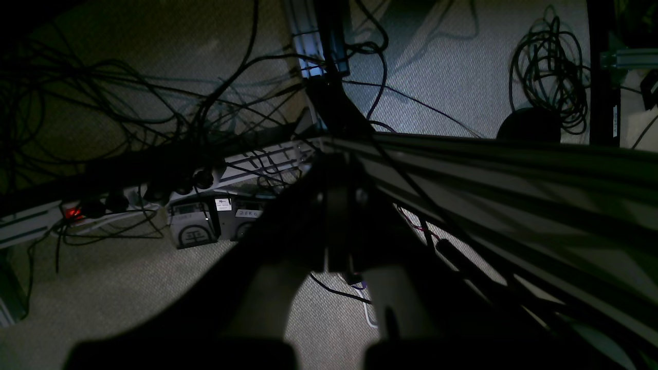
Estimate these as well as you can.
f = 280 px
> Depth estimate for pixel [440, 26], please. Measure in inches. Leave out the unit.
27.3
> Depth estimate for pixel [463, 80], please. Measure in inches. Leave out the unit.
29.1
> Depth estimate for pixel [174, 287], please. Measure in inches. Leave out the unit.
27.7
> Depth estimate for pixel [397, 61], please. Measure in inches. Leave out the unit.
27.1
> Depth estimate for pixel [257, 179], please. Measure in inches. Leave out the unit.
25.9
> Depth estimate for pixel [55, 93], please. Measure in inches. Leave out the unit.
21.1
